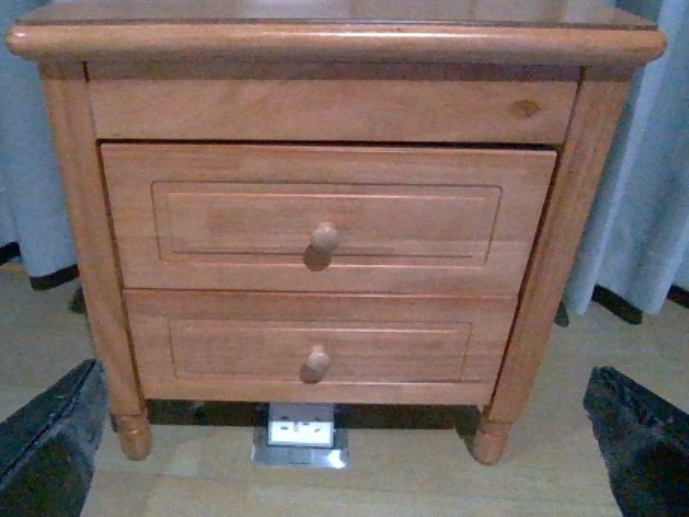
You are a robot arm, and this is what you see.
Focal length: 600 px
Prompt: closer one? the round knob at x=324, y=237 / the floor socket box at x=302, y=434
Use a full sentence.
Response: In this photo, of the round knob at x=324, y=237 and the floor socket box at x=302, y=434, the one closer to the camera is the round knob.

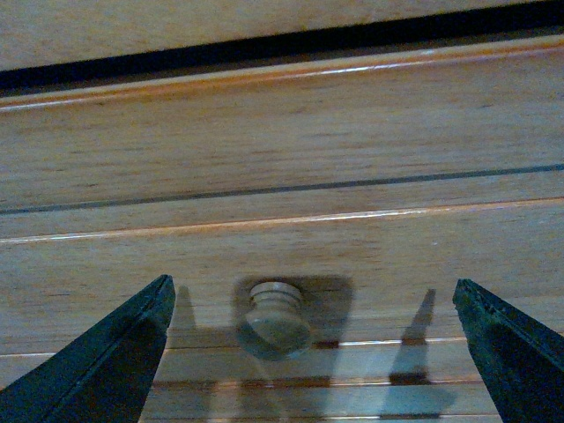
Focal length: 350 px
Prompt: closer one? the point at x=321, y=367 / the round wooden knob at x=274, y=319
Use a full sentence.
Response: In this photo, of the point at x=321, y=367 and the round wooden knob at x=274, y=319, the one closer to the camera is the round wooden knob at x=274, y=319.

